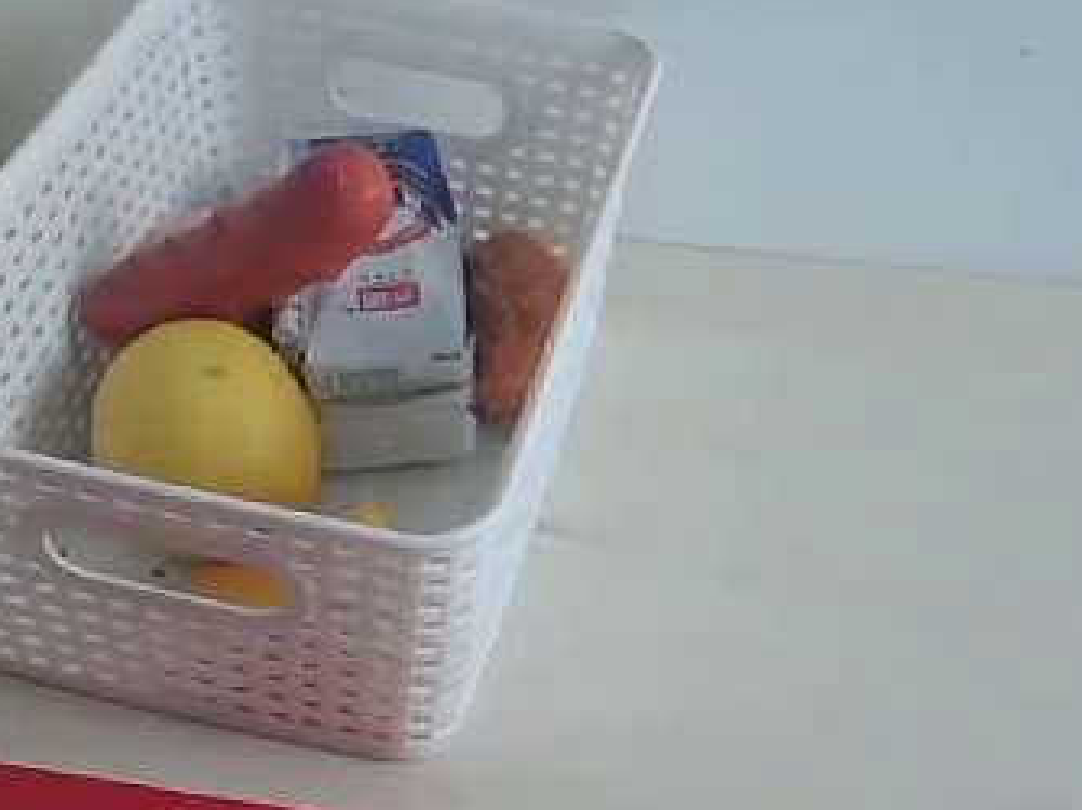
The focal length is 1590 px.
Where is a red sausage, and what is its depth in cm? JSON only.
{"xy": [299, 234], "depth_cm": 40.0}
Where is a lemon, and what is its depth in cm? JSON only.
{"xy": [199, 406], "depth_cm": 38.9}
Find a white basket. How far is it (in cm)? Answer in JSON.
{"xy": [241, 56], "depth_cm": 48.7}
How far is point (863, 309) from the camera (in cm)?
52.3
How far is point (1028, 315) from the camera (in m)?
0.53
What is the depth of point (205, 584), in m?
0.37
